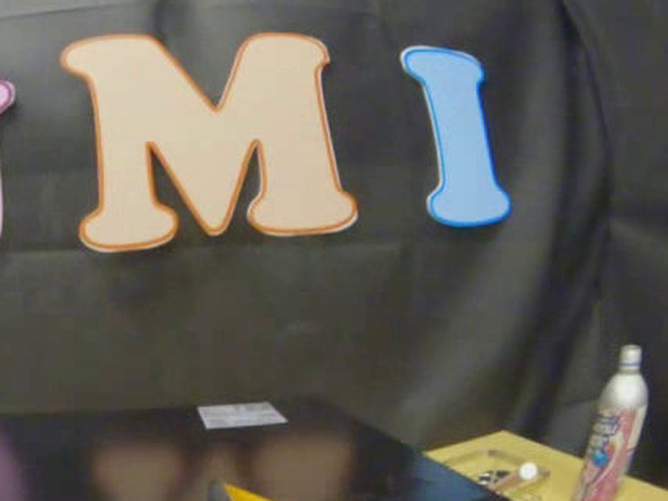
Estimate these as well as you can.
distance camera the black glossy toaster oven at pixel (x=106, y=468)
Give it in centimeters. 19 cm, roughly.
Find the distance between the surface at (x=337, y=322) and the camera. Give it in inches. It's 25 in away.
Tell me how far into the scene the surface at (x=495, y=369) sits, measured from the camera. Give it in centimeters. About 74 cm from the camera.
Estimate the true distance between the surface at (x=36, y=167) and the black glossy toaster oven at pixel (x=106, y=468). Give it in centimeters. approx 47 cm
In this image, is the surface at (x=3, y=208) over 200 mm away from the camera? Yep.
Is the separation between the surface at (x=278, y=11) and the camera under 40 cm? Nope.
